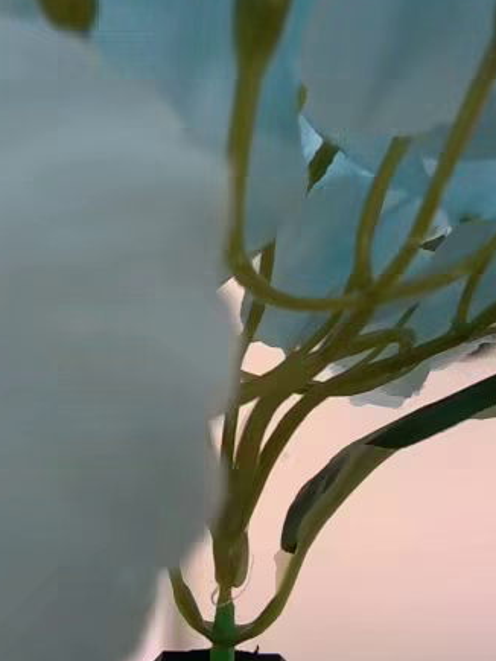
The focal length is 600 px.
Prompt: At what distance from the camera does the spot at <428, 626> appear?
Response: 14.0 in

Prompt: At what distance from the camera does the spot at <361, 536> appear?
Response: 15.1 in

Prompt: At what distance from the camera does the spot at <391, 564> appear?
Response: 14.7 in

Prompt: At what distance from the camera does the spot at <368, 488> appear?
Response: 15.6 in

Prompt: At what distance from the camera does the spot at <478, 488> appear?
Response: 15.4 in

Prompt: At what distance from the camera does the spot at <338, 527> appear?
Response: 15.2 in

